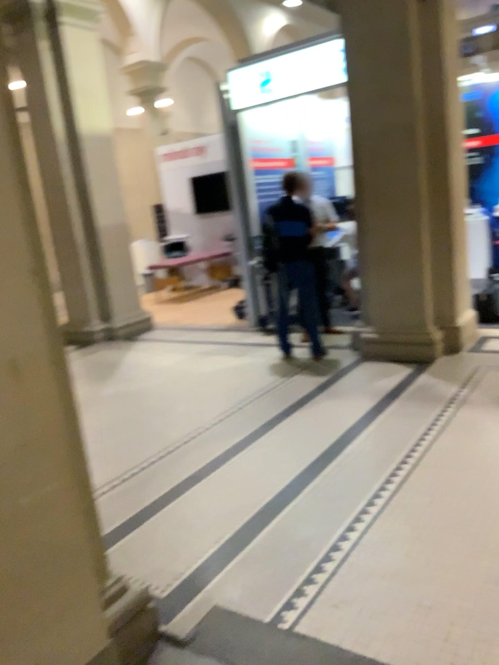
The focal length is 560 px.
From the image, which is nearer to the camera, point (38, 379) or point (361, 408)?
point (38, 379)

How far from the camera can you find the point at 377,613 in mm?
2021

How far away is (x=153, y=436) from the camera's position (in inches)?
154

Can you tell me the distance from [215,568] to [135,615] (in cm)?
50

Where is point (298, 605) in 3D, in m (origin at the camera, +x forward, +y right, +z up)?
(2.11, 0.19, -1.05)

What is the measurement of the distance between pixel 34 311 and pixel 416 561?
69.5 inches

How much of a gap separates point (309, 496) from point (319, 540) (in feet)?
1.29

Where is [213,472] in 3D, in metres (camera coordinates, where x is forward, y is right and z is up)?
(3.26, -0.20, -0.86)

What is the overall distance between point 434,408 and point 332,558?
1789 mm

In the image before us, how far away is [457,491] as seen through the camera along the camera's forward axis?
276 cm

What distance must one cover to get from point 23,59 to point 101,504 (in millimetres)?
2224

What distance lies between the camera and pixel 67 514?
5.32 feet

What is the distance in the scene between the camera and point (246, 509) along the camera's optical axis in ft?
9.28

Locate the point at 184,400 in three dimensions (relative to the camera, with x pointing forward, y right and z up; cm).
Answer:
(463, -52, -62)

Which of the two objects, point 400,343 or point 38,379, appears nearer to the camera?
point 38,379

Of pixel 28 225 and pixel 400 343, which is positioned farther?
pixel 400 343

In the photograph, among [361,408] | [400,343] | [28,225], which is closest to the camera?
[28,225]

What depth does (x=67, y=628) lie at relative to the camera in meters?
1.64

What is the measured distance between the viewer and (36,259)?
1.54 metres

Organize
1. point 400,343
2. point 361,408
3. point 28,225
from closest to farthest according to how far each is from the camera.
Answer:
1. point 28,225
2. point 361,408
3. point 400,343

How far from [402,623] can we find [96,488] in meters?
1.89

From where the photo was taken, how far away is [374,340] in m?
4.95

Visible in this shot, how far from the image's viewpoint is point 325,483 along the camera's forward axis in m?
2.99
